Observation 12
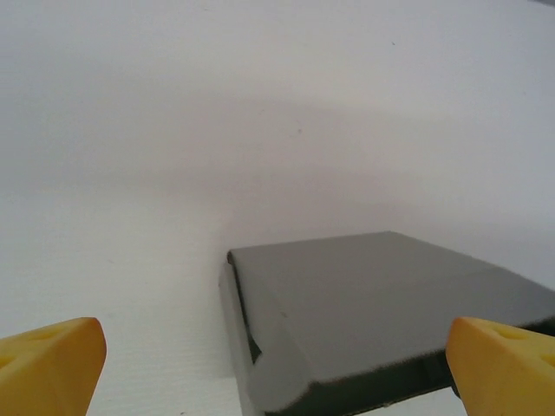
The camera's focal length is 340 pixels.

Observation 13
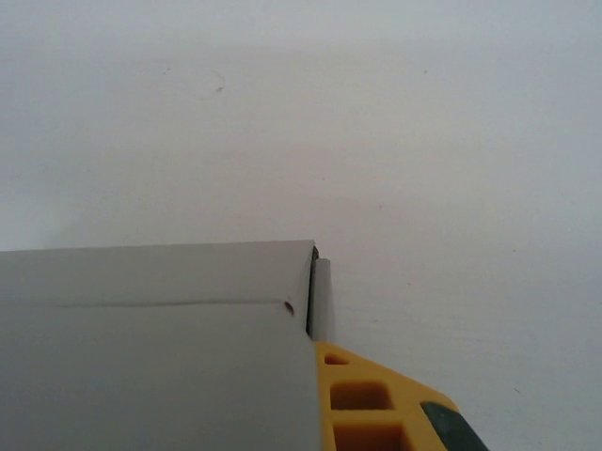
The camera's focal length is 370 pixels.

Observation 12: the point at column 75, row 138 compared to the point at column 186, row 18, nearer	the point at column 75, row 138
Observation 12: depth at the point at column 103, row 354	9.4 cm
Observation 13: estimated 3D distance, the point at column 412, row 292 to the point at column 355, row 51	13.8 cm
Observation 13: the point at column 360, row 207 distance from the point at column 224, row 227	6.5 cm
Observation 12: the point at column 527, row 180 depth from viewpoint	38.2 cm
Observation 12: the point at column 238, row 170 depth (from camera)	28.6 cm
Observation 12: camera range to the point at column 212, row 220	27.0 cm
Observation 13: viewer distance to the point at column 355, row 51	20.7 cm
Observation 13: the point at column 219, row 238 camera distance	17.3 cm
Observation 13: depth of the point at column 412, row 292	15.6 cm
